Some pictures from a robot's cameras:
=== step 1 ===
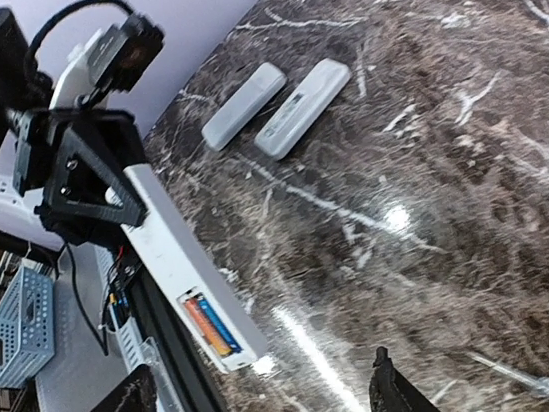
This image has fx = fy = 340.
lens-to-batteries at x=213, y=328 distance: 20.1 centimeters.
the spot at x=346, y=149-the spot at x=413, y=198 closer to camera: The spot at x=413, y=198.
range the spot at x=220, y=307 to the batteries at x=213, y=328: 1.7 centimeters.
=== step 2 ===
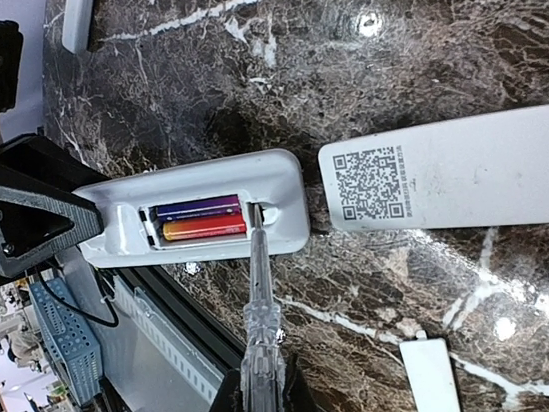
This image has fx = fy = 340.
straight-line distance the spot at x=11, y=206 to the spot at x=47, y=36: 41.2 centimeters.
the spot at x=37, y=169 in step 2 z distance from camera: 17.5 centimeters.
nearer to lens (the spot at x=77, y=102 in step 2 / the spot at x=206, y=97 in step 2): The spot at x=206, y=97 in step 2.
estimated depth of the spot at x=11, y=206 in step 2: 15.0 centimeters.
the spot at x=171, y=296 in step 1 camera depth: 20.8 centimeters.
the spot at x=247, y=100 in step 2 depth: 17.6 centimeters.
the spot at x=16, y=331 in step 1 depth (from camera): 69.2 centimeters.
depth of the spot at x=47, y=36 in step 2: 39.9 centimeters.
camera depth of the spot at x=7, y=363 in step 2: 250.0 centimeters.
